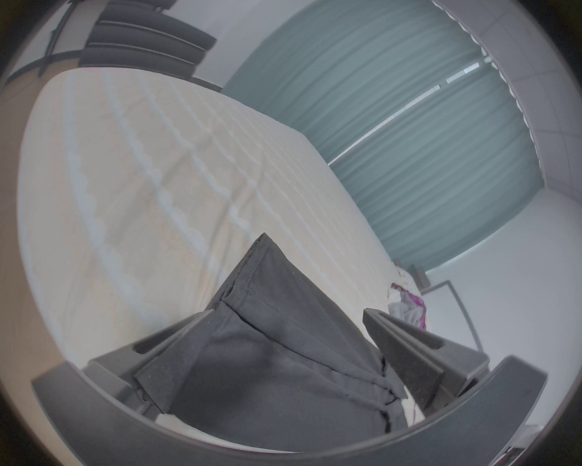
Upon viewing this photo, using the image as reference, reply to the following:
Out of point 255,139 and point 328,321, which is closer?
point 328,321

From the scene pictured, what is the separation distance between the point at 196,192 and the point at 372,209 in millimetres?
1686

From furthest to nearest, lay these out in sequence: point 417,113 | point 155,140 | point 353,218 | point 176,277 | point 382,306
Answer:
point 417,113, point 353,218, point 382,306, point 155,140, point 176,277

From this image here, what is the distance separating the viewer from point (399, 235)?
155.3 centimetres

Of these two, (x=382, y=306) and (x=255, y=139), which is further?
(x=382, y=306)

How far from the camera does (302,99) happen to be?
1.34 m

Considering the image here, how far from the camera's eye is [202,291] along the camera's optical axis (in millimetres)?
131

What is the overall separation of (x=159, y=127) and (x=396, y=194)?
5.796 feet

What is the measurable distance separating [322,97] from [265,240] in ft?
5.70

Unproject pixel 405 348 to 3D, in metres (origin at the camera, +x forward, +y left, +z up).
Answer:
(0.050, -0.048, -0.048)

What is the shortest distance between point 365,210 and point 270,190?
1.51 m

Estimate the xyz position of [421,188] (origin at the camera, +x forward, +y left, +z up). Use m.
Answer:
(1.280, -1.271, 0.437)

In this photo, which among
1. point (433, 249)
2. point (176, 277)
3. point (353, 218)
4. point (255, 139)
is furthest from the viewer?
point (433, 249)

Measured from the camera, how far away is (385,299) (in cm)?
55.9

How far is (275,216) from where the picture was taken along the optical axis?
27.8 centimetres

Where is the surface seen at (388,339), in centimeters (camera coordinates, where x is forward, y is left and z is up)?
(6.2, -4.8, -5.2)

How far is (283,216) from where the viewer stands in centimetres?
30.1

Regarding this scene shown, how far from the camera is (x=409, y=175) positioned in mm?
1286

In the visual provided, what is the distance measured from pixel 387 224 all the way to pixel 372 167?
61.3 cm

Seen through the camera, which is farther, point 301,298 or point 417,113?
point 417,113

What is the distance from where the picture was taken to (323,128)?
139.9 centimetres

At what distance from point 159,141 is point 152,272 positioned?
176 millimetres

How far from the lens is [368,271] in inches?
21.65
